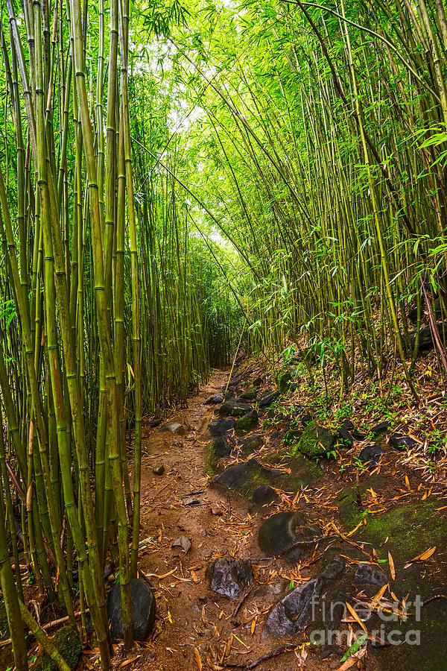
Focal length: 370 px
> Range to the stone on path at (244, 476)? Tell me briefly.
Estimated at 3.28 m.
